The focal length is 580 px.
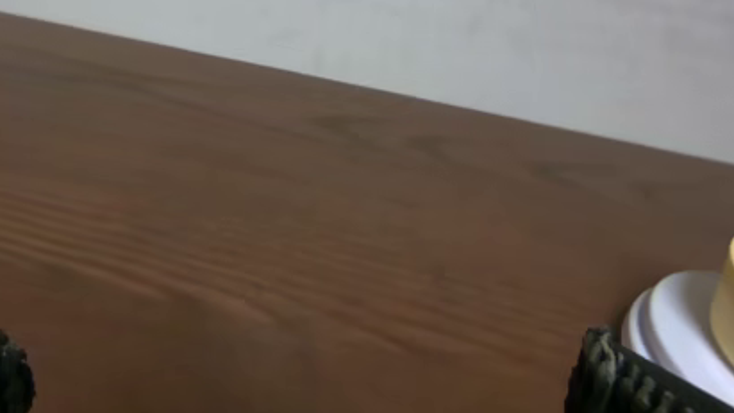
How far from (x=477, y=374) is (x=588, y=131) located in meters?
0.39

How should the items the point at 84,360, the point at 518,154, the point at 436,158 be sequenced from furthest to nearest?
1. the point at 518,154
2. the point at 436,158
3. the point at 84,360

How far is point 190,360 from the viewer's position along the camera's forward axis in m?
0.29

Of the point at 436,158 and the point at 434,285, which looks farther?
the point at 436,158

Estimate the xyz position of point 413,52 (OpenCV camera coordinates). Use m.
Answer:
(0.046, -0.157, 0.590)

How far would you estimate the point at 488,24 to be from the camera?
0.57 m

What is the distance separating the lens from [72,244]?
1.079 ft

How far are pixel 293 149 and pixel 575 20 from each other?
306 mm

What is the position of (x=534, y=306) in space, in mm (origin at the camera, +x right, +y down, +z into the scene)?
(104, 62, 382)

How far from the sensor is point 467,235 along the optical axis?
430mm

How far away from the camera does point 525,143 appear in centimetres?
57.8

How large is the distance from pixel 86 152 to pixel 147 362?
19.7 centimetres

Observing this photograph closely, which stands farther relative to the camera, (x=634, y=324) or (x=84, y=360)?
(x=634, y=324)

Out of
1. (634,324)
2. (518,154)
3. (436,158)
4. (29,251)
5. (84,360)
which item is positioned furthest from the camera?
(518,154)

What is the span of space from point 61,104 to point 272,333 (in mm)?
290

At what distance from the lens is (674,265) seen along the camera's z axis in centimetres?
45.7

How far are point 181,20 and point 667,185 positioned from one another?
0.50 metres

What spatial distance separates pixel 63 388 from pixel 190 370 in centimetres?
5.7

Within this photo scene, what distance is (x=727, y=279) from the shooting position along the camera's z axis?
0.32 m

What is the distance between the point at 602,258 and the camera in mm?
443

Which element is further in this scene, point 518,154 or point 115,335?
point 518,154

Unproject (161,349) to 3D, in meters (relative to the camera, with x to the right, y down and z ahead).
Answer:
(-0.103, 0.071, 0.286)

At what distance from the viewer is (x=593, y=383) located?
101mm
